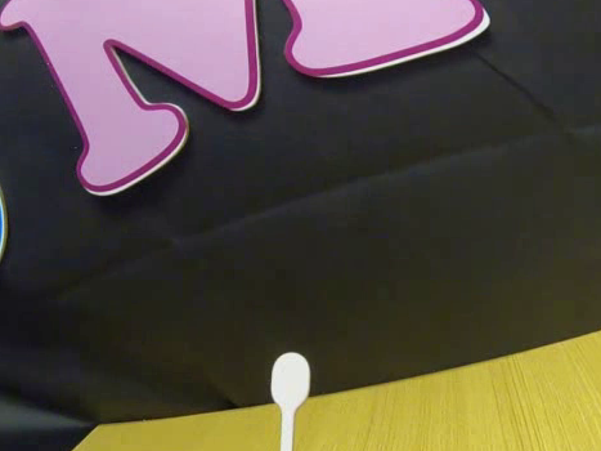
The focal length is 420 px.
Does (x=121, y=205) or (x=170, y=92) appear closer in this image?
(x=170, y=92)

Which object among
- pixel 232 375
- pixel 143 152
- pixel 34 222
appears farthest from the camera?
pixel 232 375

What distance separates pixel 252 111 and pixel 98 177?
157 millimetres

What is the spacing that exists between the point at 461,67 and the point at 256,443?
1.485 ft

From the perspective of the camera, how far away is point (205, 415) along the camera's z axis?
500 millimetres

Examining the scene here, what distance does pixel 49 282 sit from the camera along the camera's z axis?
0.41 metres

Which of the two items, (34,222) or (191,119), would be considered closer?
(191,119)

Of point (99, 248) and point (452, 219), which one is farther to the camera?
point (99, 248)

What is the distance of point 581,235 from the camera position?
30.8cm

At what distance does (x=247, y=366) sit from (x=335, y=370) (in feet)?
0.32

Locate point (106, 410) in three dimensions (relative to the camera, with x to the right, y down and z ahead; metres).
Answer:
(-0.299, 0.307, 0.519)

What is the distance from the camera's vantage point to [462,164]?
1.010 feet

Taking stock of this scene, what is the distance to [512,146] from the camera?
0.29m

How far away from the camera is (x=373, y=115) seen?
1.000 ft

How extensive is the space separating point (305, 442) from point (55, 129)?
42.7 cm

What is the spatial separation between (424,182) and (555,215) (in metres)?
0.12

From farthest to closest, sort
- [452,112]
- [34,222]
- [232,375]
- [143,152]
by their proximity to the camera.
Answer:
[232,375] > [34,222] > [143,152] > [452,112]

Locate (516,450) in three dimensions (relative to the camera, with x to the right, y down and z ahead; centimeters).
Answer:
(17.1, 17.8, 23.9)

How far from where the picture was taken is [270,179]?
336 mm

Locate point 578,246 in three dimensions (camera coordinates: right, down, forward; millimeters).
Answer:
(248, 4, 311)

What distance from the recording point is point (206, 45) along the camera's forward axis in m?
0.30

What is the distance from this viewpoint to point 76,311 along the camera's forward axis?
0.42 m

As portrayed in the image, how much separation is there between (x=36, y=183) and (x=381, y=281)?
1.163 feet
